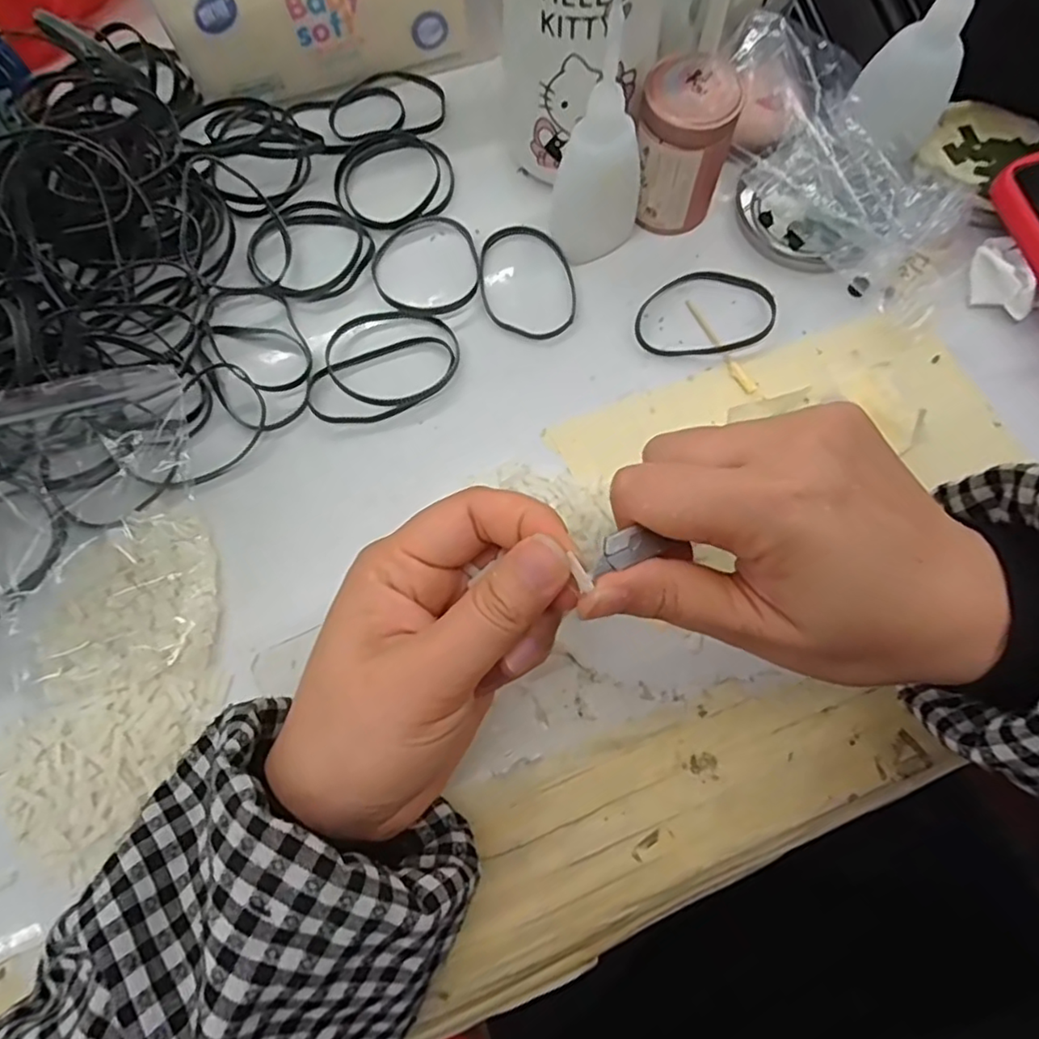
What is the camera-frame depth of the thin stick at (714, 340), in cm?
30.8
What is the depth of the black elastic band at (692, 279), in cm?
31.4
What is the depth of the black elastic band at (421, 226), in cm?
32.5
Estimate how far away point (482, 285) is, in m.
0.32
